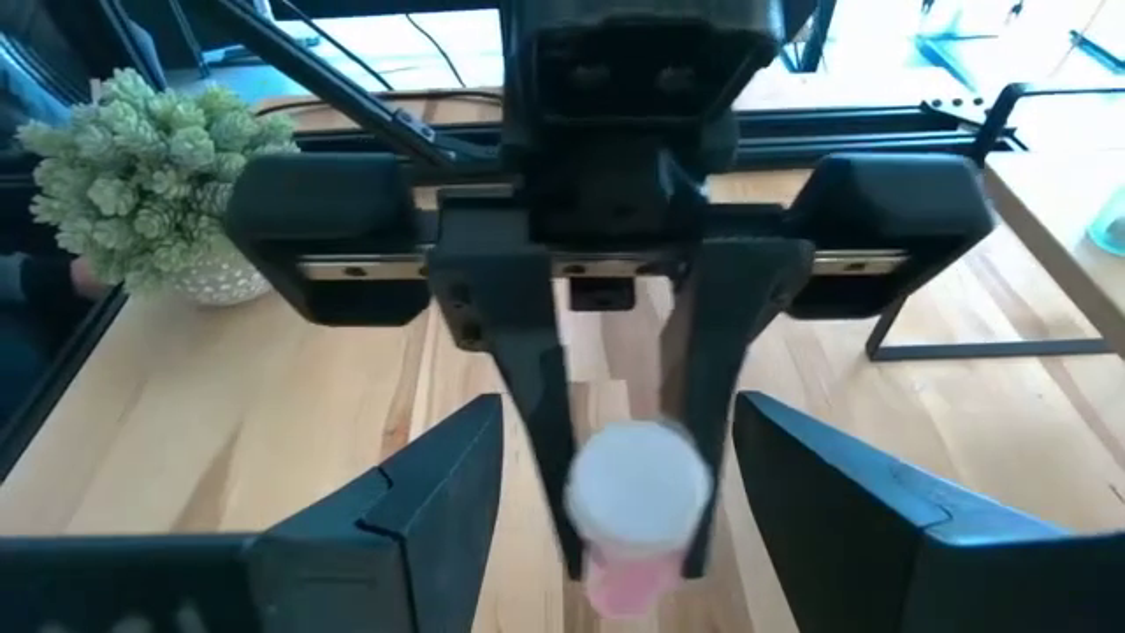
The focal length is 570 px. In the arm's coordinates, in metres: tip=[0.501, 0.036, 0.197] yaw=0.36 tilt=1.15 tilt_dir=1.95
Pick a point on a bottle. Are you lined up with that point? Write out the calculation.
Bottle: at (638, 482)
Where the gripper would land, going straight down: (628, 430)
Offset right in the image ≈ 0.002 m
Offset up in the image ≈ -0.010 m
Image right, in the arm's axes = (cos(yaw), sin(yaw)) = (cos(0.36), sin(0.36)) = (0.936, 0.352)
Image up, in the arm's axes = (-sin(yaw), cos(yaw)) = (-0.352, 0.936)
Move = offset right · image right + offset up · image up = 0.002 · (0.936, 0.352) + (-0.010) · (-0.352, 0.936) = (0.005, -0.009) m
Target = tip + move = (0.501, 0.036) + (0.005, -0.009) = (0.506, 0.027) m
Length of the move = √(0.005² + (-0.009)²) = 0.010 m
Lined up (within 0.02 m)? 0.010 < 0.02, so yes
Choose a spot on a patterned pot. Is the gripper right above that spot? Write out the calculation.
Patterned pot: at (220, 282)
Where the gripper would land, going straight down: (628, 430)
Offset right in the image ≈ -0.252 m
Offset up in the image ≈ 0.219 m
Image right, in the arm's axes = (cos(yaw), sin(yaw)) = (cos(0.36), sin(0.36)) = (0.936, 0.352)
Image up, in the arm's axes = (-sin(yaw), cos(yaw)) = (-0.352, 0.936)
Move = offset right · image right + offset up · image up = -0.252 · (0.936, 0.352) + 0.219 · (-0.352, 0.936) = (-0.313, 0.116) m
Target = tip + move = (0.501, 0.036) + (-0.313, 0.116) = (0.188, 0.152) m
Length of the move = √((-0.313)² + 0.116²) = 0.334 m
Lined up (within 0.02 m)? 0.334 ≥ 0.02, so no
